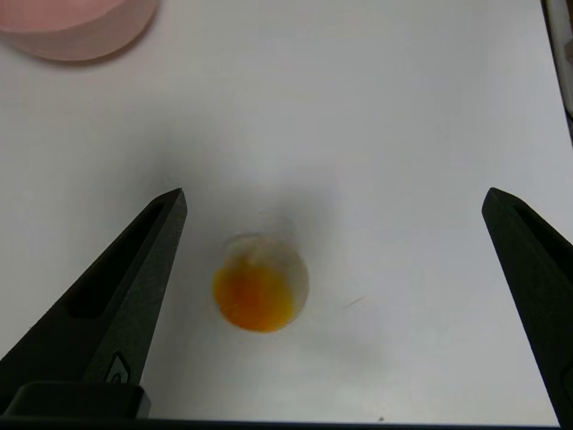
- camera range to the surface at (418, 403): 26.7 cm
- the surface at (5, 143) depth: 30.0 cm
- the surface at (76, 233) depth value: 28.6 cm
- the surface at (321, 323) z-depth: 27.7 cm
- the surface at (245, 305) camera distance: 24.9 cm
